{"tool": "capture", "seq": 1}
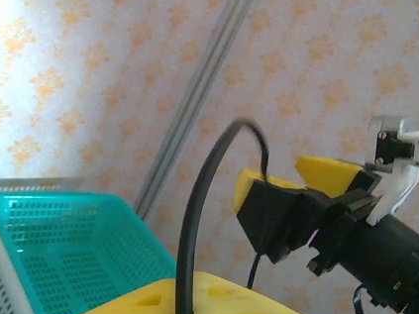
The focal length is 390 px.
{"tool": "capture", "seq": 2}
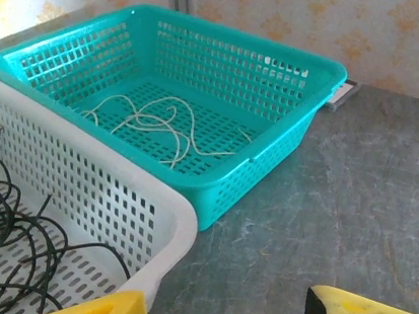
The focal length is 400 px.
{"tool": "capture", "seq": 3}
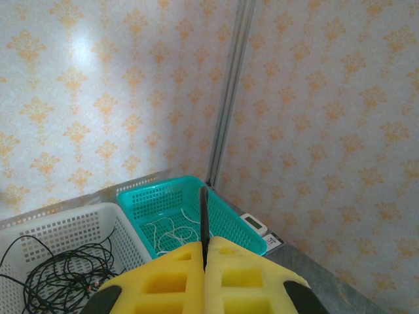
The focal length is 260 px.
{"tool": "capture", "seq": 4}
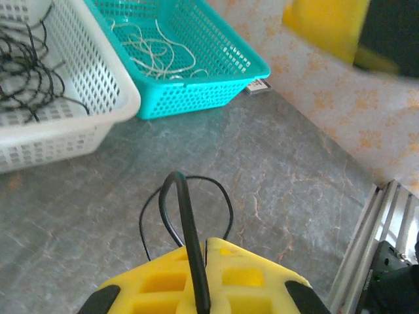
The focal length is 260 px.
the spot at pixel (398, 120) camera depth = 0.548 m
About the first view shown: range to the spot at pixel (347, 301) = 0.707 m
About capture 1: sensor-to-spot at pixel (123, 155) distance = 0.835 m
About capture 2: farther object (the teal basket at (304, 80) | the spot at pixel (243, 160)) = The teal basket at (304, 80)
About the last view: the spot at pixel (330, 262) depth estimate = 0.380 m
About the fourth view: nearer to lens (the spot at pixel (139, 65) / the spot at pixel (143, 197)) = The spot at pixel (143, 197)
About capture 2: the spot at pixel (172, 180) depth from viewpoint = 0.299 m
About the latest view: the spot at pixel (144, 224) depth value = 0.309 m
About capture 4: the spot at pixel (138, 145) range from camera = 0.377 m
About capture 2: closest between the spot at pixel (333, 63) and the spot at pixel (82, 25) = The spot at pixel (333, 63)
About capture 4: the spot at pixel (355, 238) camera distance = 0.433 m
